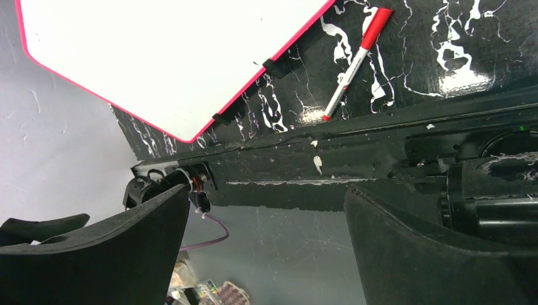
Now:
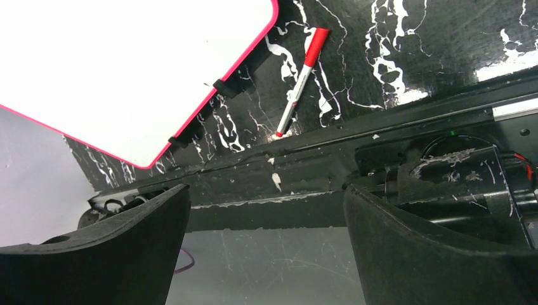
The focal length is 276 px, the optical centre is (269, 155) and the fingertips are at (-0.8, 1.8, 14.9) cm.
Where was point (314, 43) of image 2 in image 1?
[374, 23]
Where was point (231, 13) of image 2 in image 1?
out of view
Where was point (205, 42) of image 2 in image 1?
[259, 20]
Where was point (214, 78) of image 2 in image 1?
[264, 58]
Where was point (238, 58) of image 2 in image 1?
[291, 37]
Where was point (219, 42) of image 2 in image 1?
[273, 20]
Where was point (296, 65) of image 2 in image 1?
[351, 46]
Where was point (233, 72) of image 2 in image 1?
[284, 52]
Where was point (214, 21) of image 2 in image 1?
out of view
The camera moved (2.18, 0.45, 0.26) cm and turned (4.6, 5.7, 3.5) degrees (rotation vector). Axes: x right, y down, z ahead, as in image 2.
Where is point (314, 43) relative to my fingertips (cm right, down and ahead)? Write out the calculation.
In image 1: (374, 23)
Lens distortion: small
Corrected for the turn = (374, 23) rotated by (-4.6, -5.7, -3.5) degrees = (334, 48)
Disparity in x = 334 − 314 = 20 px
Pixels from centre = 334 − 269 = 65 px
Depth = (focal length × move right − pixels from centre × move ahead) / disparity = (276 × 2.18 − 65 × 0.26) / 20 = (601.68 − 16.9) / 20 = 584.78 / 20 = 29.2 cm
Right of the camera = (x − centre x) × depth / focal length = (314 − 269) × 29.2 / 276 = 4.8 cm
Down from the camera = (y − centre y) × depth / focal length = (43 − 155) × 29.2 / 276 = -11.8 cm
Offset = (right, down, depth) − fingertips = (4.8, -11.8, 29.2) − (-0.8, 1.8, 14.9) = (5.6, -13.6, 14.3) cm
If I closed now, would that point be between the fingertips? no
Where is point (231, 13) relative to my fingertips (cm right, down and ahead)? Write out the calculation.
In image 1: out of view, so can't triangulate
Estimated depth ≈ 27.8 cm
Right of the camera = (x − centre x) × depth / focal length = (231 − 269) × 27.8 / 276 = -3.8 cm
Down from the camera = (y − centre y) × depth / focal length = (13 − 155) × 27.8 / 276 = -14.3 cm
Offset = (right, down, depth) − fingertips = (-3.8, -14.3, 27.8) − (-0.8, 1.8, 14.9) = (-3.0, -16.1, 12.9) cm
If I closed now, would that point be between the fingertips? no
